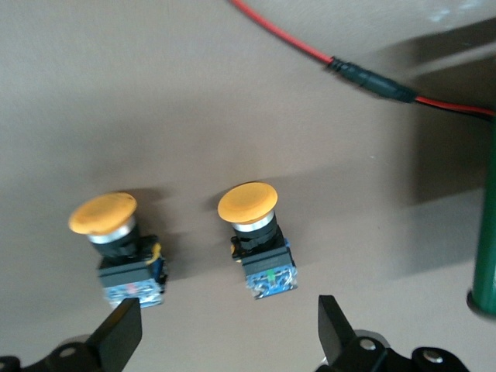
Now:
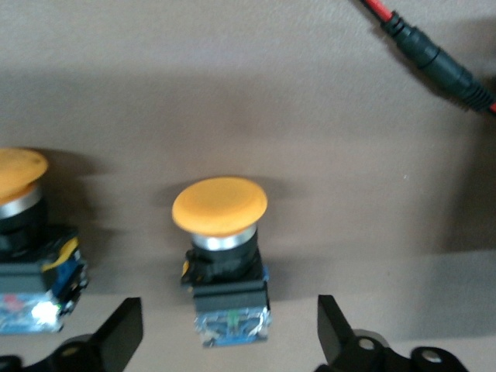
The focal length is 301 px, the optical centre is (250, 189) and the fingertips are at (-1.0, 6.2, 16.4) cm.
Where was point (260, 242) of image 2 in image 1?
[278, 221]
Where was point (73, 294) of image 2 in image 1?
[163, 280]
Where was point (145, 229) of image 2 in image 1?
[201, 228]
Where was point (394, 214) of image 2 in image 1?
[371, 184]
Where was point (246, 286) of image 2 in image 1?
[275, 252]
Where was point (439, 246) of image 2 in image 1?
[412, 200]
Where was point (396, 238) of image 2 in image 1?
[377, 200]
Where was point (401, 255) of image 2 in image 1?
[385, 212]
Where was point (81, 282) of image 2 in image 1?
[164, 272]
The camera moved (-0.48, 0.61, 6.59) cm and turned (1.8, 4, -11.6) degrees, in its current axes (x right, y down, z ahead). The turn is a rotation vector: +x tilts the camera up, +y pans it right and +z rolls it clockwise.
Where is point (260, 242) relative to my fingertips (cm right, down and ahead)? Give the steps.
Match in image 1: (278, 221)
Lens distortion: small, but there's too little parallax to triangulate reliably
Estimated depth ≈ 15.8 cm
Right of the camera = (x - centre x) * depth / focal length = (260 - 250) * 15.8 / 301 = 0.5 cm
Down from the camera = (y - centre y) * depth / focal length = (242 - 189) * 15.8 / 301 = 2.8 cm
Offset = (right, down, depth) - fingertips = (0.5, 2.8, 15.8) - (-1.0, 6.2, 16.4) = (1.5, -3.4, -0.6) cm
Would the fingertips close on that exact spot? no
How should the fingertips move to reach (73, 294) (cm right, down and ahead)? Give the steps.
Match in image 1: (163, 280)
Lens distortion: small
Corrected for the turn = (163, 280) rotated by (-1.8, -4, 11.6) degrees = (121, 271)
Disparity in x = 121 - 73 = 48 px
Pixels from centre = 121 - 250 = -129 px
Depth = (focal length * move right - pixels from centre * move ahead) / disparity = (301 * (-0.48) - (-129) * 6.59) / 48 = (-144.48 - (-850.11)) / 48 = 705.63 / 48 = 14.7 cm
Right of the camera ≈ -8.8 cm
Down from the camera ≈ 5.2 cm
Offset = (right, down, depth) - fingertips = (-8.8, 5.2, 14.7) - (-1.0, 6.2, 16.4) = (-7.8, -1.0, -1.7) cm
Would the fingertips close on that exact spot? no
